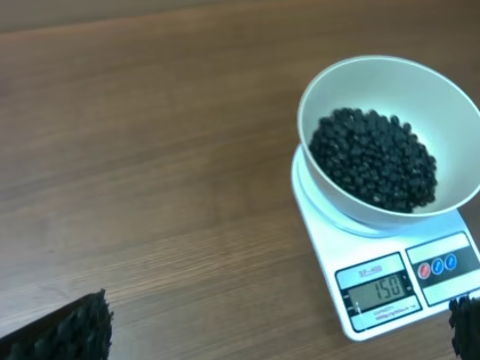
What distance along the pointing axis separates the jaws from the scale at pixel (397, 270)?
7.9 in.
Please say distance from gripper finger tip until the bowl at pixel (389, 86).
12.7 in.
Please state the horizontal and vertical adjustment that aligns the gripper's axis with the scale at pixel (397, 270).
Right 3.9 in, down 5.8 in.
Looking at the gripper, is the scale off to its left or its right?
Right.
